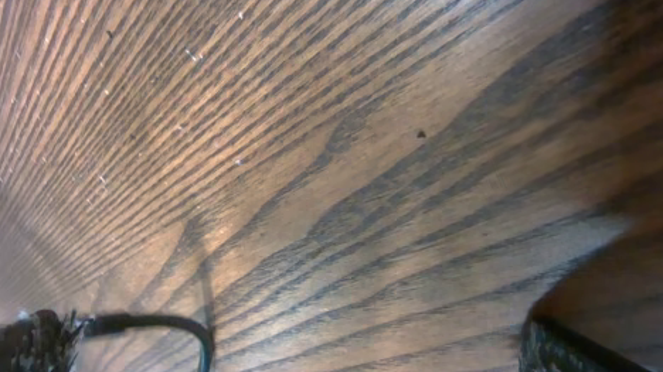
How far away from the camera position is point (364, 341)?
0.13 m

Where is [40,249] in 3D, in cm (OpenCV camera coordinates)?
(-15.8, 3.5, 24.0)

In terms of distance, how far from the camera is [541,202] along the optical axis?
0.09 meters

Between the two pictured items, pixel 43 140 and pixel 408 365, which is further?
pixel 43 140

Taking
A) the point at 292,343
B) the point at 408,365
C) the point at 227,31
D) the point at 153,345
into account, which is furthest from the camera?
the point at 153,345

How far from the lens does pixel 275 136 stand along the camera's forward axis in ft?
0.36

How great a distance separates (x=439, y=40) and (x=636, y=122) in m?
0.03

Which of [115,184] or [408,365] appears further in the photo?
[115,184]

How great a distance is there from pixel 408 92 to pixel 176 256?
0.372ft

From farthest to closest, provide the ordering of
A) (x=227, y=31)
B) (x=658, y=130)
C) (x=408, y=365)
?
(x=408, y=365), (x=227, y=31), (x=658, y=130)

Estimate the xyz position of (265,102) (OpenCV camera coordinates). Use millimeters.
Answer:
(-15, -19, 105)

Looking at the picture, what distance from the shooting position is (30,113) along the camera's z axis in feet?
0.55

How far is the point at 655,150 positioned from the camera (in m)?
0.07

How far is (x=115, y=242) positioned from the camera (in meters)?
0.18

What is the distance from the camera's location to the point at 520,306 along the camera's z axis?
0.325 feet

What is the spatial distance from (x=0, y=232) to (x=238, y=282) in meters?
0.20

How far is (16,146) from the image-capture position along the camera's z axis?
188mm

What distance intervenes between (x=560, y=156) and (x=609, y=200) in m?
0.01

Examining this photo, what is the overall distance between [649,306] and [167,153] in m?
0.12

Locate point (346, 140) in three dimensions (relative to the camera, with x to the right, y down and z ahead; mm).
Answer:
(3, -10, 99)

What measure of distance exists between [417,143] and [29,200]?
20.2 centimetres

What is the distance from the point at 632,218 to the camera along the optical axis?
7.8cm

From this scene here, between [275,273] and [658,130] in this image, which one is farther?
[275,273]
